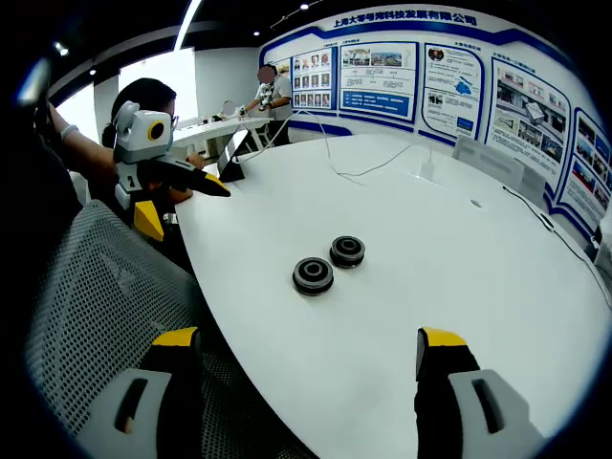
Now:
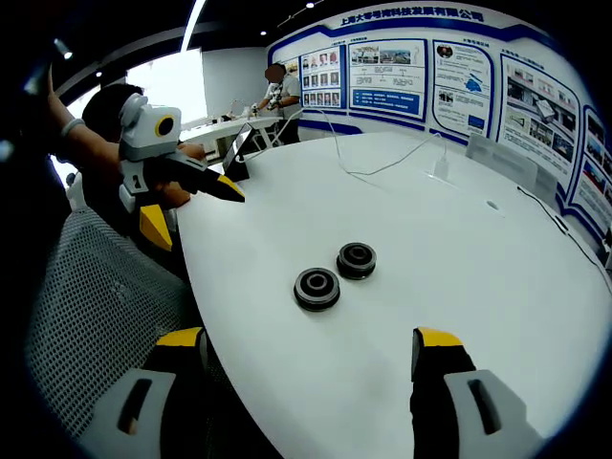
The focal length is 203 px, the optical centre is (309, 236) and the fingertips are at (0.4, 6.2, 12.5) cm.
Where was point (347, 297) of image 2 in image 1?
[340, 283]
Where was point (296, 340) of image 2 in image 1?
[296, 321]
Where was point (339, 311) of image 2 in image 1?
[334, 295]
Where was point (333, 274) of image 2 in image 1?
[327, 263]
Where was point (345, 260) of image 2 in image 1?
[337, 251]
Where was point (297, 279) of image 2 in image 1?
[296, 267]
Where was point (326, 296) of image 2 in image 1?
[321, 281]
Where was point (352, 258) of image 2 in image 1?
[343, 249]
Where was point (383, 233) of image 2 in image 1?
[372, 228]
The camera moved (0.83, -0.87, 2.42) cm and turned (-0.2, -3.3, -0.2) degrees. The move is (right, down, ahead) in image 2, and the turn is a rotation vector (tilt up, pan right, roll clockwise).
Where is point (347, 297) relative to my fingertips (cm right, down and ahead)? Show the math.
Same point in image 1: (340, 283)
Lens distortion: too large to triangulate
Depth by eye ≈ 19.3 cm
Right of the camera ≈ 3.8 cm
Down from the camera ≈ 6.1 cm
From the fingertips = (right, down, depth) − fingertips = (3.8, 6.1, 19.3) − (0.4, 6.2, 12.5) = (3.4, -0.1, 6.8) cm
Would closing now pinch that exact spot? no
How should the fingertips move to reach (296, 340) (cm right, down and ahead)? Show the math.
Same point in image 1: (296, 321)
Lens distortion: too large to triangulate
Depth by eye ≈ 15.8 cm
Right of the camera ≈ -1.1 cm
Down from the camera ≈ 9.0 cm
From the fingertips = (right, down, depth) − fingertips = (-1.1, 9.0, 15.8) − (0.4, 6.2, 12.5) = (-1.5, 2.8, 3.3) cm
Would closing now pinch that exact spot? no
